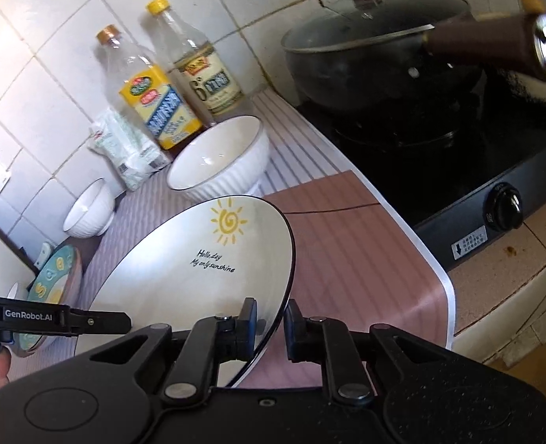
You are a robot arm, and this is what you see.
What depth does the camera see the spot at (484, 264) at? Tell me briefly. It's roughly 10.8 in from the lens.
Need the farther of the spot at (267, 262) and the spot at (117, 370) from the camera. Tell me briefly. The spot at (267, 262) is farther.
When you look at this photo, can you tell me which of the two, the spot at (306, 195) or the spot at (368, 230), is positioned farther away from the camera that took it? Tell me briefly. The more distant is the spot at (306, 195).
